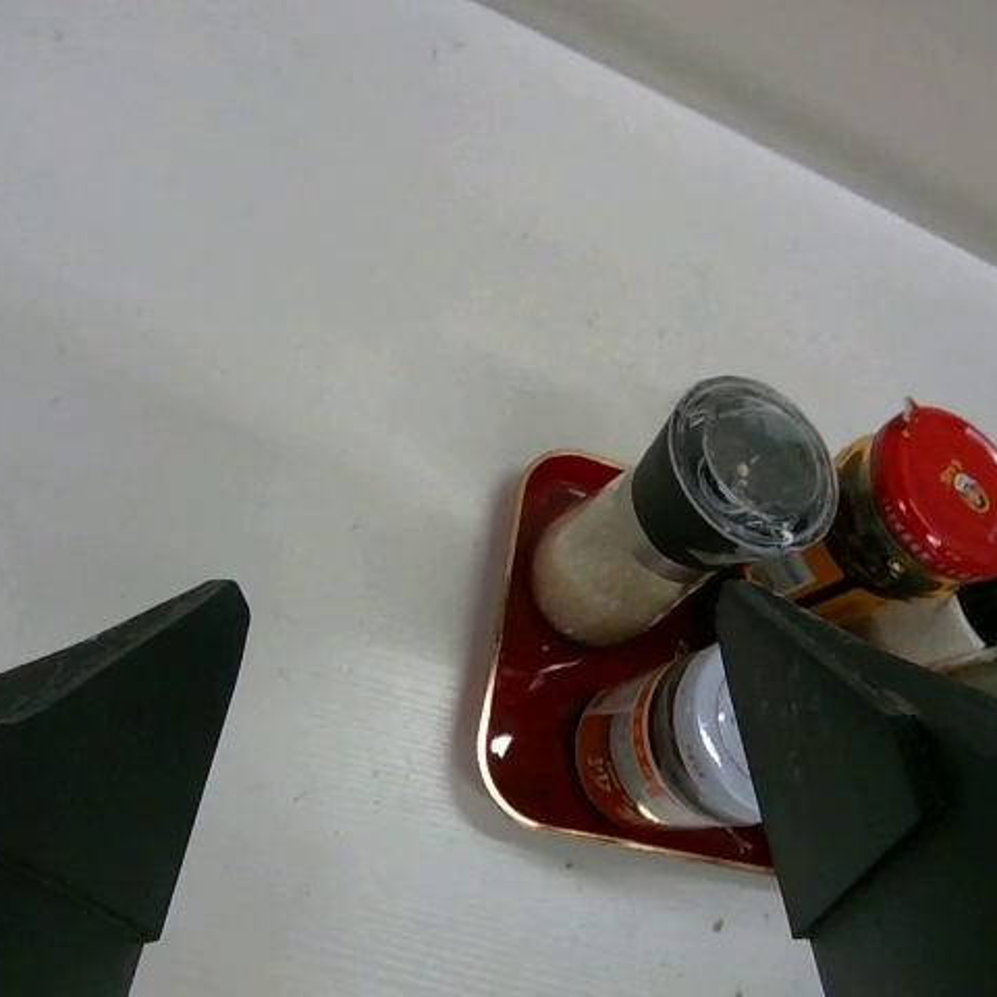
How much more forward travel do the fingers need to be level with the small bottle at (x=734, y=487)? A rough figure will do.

8 cm

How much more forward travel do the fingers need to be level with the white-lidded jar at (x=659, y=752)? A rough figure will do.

3 cm

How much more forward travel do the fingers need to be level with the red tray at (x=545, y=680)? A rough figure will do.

8 cm

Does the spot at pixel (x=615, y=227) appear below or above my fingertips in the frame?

Above

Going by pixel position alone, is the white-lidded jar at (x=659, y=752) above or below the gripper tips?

Below

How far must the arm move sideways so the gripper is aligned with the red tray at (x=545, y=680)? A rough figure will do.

Right 2 cm

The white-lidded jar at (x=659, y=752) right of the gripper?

Yes

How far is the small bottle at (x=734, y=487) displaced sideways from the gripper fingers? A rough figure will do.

Right 8 cm

